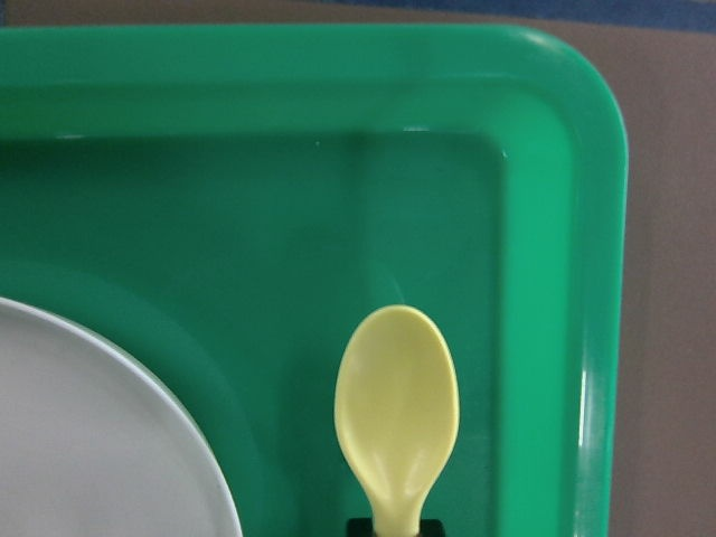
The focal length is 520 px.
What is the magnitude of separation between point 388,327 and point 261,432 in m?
0.058

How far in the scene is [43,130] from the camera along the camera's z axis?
15.2 centimetres

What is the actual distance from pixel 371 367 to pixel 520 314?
0.178 feet

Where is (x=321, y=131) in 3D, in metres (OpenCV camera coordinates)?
(-0.011, -0.043, 0.159)

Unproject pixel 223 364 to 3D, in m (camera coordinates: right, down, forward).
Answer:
(-0.044, 0.030, 0.170)

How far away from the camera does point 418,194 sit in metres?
0.166

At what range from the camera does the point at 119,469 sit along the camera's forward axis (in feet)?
0.534

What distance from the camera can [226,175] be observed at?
6.32 inches

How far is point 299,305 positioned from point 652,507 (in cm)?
15.0

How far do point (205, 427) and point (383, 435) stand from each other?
0.062 m

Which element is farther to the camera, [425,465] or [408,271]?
[408,271]

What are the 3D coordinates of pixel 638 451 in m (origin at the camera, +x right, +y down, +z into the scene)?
(0.101, 0.065, 0.188)

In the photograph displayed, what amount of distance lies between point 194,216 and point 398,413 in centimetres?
8.6

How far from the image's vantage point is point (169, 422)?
0.527ft

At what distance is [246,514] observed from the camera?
17.9cm

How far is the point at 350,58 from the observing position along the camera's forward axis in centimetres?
14.0

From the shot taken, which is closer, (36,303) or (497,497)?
(36,303)

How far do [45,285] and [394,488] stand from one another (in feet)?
0.401

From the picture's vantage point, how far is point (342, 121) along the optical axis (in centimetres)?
15.7

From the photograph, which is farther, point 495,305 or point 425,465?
point 495,305

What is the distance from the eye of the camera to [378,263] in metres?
0.169
